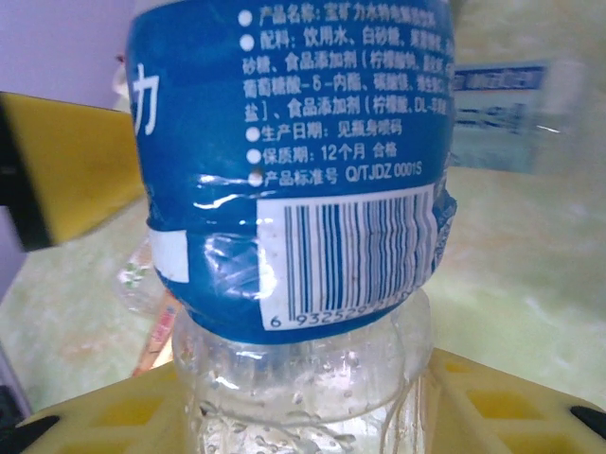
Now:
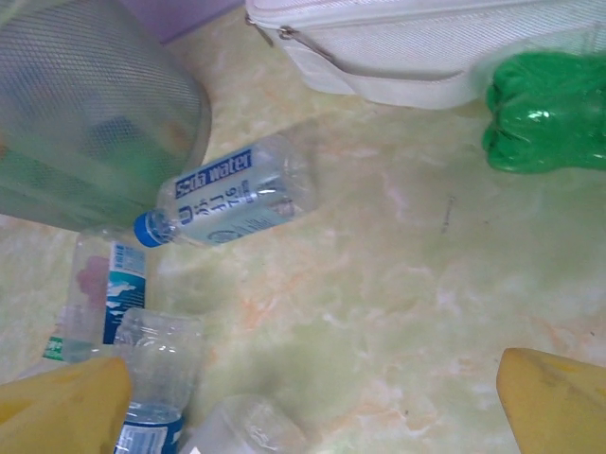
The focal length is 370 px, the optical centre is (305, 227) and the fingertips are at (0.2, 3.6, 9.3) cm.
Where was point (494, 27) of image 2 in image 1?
out of view
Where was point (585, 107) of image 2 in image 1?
out of view
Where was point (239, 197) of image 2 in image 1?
[501, 121]
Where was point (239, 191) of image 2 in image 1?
[505, 114]
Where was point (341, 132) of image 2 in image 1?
out of view
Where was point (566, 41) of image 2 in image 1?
out of view
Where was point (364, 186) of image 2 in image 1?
out of view
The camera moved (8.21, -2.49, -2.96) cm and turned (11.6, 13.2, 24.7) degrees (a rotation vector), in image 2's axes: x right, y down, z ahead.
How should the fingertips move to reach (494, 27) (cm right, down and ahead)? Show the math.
Match in image 1: out of view, so can't triangulate
Estimated depth ≈ 19.3 cm
Right of the camera ≈ 10.0 cm
Down from the camera ≈ -10.6 cm
Offset = (right, down, depth) - fingertips = (10.0, -10.6, 19.3) - (0.2, 3.6, 9.3) = (9.8, -14.2, 10.0) cm
Would closing now pinch that exact spot? no
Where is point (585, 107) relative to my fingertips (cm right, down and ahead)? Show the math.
Match in image 1: out of view, so can't triangulate
Estimated depth ≈ 16.9 cm
Right of the camera ≈ 13.0 cm
Down from the camera ≈ -5.6 cm
Offset = (right, down, depth) - fingertips = (13.0, -5.6, 16.9) - (0.2, 3.6, 9.3) = (12.8, -9.2, 7.6) cm
Would closing now pinch that exact spot? no
